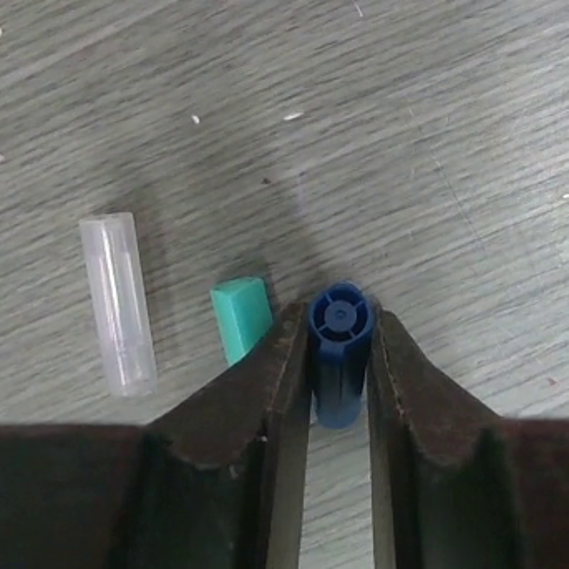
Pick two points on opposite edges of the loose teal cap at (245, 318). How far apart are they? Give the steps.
True size ≈ 1.2 cm
Edge pixels: (217, 326), (270, 312)
Size in pixels = √((270 - 217)² + (326 - 312)²) = 55 px
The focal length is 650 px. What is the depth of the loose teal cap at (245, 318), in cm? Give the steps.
Distance from the camera = focal length · true size / size in pixels = 650 · 1.2 / 55 = 14.2 cm
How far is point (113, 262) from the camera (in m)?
0.14
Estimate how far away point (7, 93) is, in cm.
14.2
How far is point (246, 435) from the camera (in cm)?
7.6
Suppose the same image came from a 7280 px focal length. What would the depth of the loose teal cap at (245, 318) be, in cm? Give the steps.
Distance from the camera = focal length · true size / size in pixels = 7280 · 1.2 / 55 = 158.8 cm
